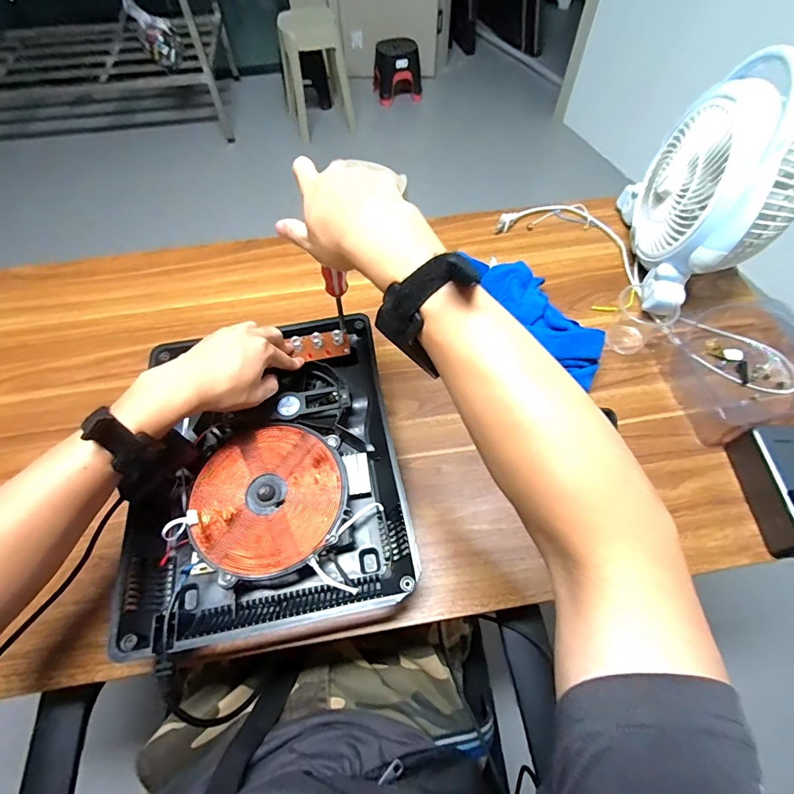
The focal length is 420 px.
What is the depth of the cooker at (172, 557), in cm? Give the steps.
Opposite edges: (347, 315), (347, 626)
Physical size ≈ 33.9 cm
Apparent size = 626 - 315 = 311 px
Distance from the camera = focal length * physical size / apparent size = 420 * 33.9 / 311 = 45.8 cm
